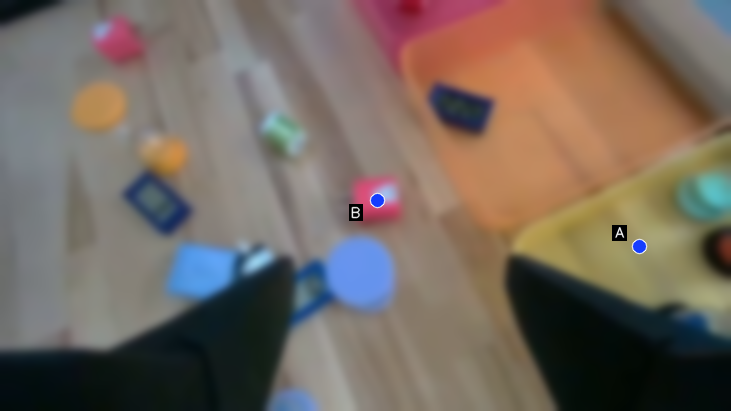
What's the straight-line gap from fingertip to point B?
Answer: 21.2 cm
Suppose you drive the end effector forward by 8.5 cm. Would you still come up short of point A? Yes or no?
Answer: yes
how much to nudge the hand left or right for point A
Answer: 22.5 cm right
